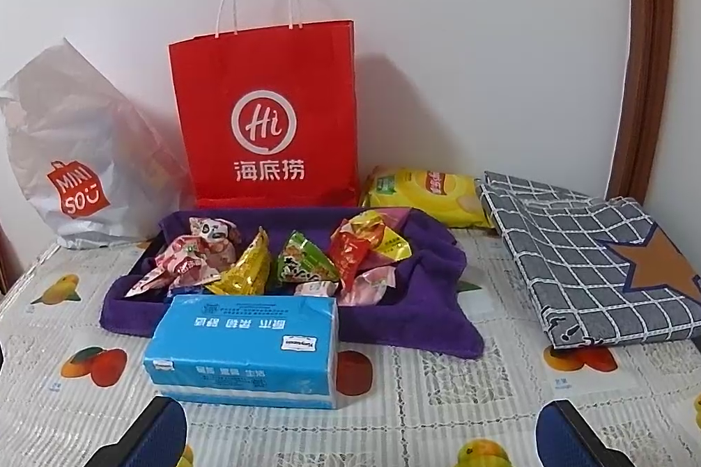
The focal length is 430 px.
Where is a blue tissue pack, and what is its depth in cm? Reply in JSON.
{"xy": [262, 352], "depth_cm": 31.5}
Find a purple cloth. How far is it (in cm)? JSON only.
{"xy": [417, 314], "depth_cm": 38.8}
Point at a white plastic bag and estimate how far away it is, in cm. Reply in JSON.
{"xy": [95, 170], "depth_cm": 47.7}
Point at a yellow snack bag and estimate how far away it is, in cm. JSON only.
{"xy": [448, 198], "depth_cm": 57.6}
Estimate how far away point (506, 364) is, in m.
0.37
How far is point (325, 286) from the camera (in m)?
0.43
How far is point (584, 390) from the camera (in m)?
0.34
